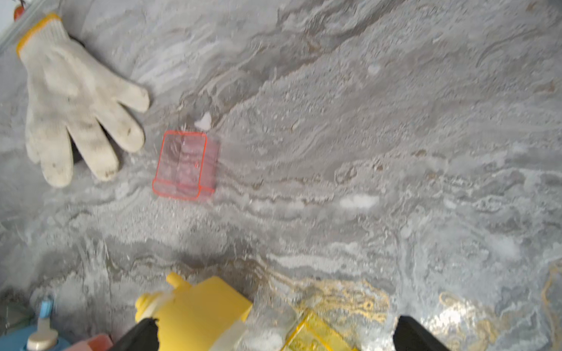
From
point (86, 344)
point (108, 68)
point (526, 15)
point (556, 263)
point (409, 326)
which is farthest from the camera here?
point (108, 68)

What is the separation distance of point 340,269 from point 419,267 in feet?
0.214

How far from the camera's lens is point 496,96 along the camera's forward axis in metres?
0.209

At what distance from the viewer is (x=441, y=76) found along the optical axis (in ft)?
0.729

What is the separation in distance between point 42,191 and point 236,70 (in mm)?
310

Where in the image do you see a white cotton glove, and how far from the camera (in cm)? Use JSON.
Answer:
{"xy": [78, 105], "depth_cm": 30.2}

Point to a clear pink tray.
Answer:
(185,165)

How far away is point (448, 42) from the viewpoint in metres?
0.224

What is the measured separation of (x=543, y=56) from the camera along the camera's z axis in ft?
0.669

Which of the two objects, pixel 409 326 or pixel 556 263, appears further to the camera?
pixel 556 263

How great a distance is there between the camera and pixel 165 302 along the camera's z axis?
191mm

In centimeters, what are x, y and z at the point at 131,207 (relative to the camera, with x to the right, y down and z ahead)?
(-17.8, 3.7, 29.6)

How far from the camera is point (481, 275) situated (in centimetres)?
19.7

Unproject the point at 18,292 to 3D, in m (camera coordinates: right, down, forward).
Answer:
(-0.356, 0.149, 0.331)

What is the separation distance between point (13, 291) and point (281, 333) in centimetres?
38.0

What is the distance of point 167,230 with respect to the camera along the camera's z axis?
0.279m

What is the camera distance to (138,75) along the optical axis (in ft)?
1.039

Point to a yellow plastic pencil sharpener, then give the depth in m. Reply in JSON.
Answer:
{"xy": [198, 331], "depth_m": 0.179}

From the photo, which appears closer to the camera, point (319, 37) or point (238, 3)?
point (319, 37)

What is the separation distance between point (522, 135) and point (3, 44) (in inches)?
26.56
